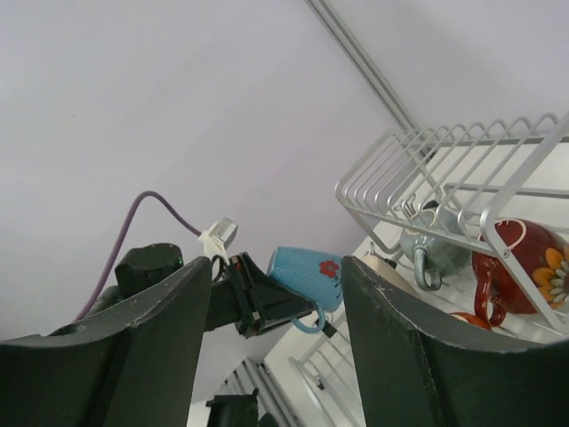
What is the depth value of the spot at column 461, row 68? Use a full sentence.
Judging by eye, the spot at column 461, row 68 is 69.3 cm from the camera.
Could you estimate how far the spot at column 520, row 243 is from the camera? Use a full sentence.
The distance between the lens and the spot at column 520, row 243 is 38.6 cm.
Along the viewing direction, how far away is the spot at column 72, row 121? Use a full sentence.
Seen from the camera, the spot at column 72, row 121 lies at a depth of 67.8 cm.
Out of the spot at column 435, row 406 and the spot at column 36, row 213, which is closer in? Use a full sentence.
Looking at the spot at column 435, row 406 and the spot at column 36, row 213, the camera sits closer to the spot at column 435, row 406.
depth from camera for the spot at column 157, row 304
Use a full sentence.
The camera sees the spot at column 157, row 304 at a depth of 9.1 cm.
